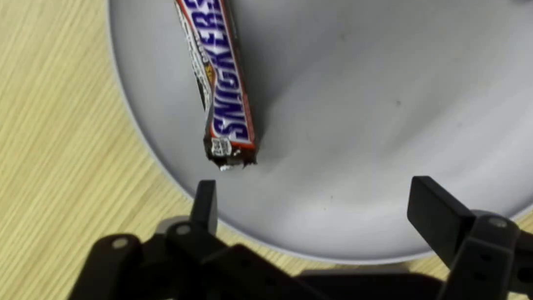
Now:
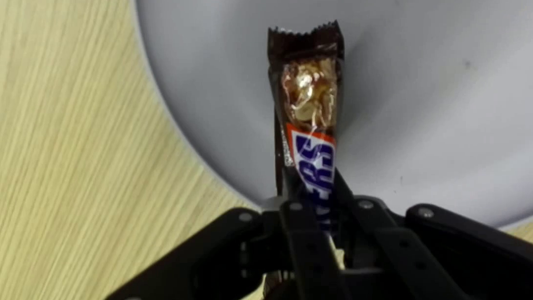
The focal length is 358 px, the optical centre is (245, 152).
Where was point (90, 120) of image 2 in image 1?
[55, 96]
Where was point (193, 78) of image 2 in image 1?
[155, 73]
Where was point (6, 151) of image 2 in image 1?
out of view
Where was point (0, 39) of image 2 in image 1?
out of view
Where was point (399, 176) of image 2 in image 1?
[333, 196]
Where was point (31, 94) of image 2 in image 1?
[3, 63]
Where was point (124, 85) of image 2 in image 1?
[92, 69]
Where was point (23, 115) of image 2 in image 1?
out of view
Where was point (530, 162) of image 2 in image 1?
hidden
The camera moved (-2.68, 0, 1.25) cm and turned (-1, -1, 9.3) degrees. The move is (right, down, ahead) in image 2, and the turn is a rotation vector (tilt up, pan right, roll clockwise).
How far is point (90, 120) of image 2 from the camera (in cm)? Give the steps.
In image 1: (55, 96)
Lens distortion: small
Without the rotation = (55, 96) rotated by (1, 1, -9.3) degrees = (56, 121)
Parallax in x = 56 - 90 = -34 px
Pixels from centre = 56 - 245 = -189 px
Depth = (focal length · move right - pixels from centre · move ahead) / parallax = (358 · (-2.68) - (-189) · 1.25) / (-34) = (-959.44 - (-236.25)) / (-34) = -723.19 / (-34) = 21.3 cm
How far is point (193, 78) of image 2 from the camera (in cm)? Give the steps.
In image 1: (155, 73)
Lens distortion: small
Without the rotation = (155, 73) rotated by (1, 1, -9.3) degrees = (149, 82)
Parallax in x = 149 - 193 = -44 px
Pixels from centre = 149 - 245 = -96 px
Depth = (focal length · move right - pixels from centre · move ahead) / parallax = (358 · (-2.68) - (-96) · 1.25) / (-44) = (-959.44 - (-120)) / (-44) = -839.44 / (-44) = 19.1 cm
